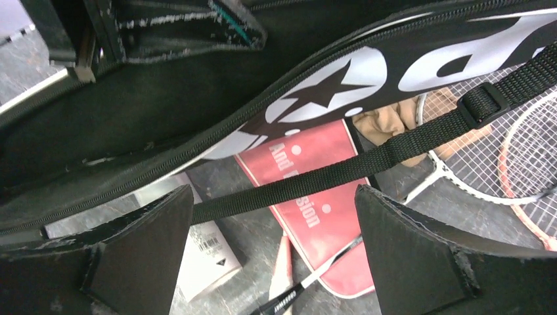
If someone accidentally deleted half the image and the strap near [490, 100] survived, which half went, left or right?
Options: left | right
left
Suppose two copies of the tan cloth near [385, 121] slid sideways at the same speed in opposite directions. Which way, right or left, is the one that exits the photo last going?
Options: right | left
left
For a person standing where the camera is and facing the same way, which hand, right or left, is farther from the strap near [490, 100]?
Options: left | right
left
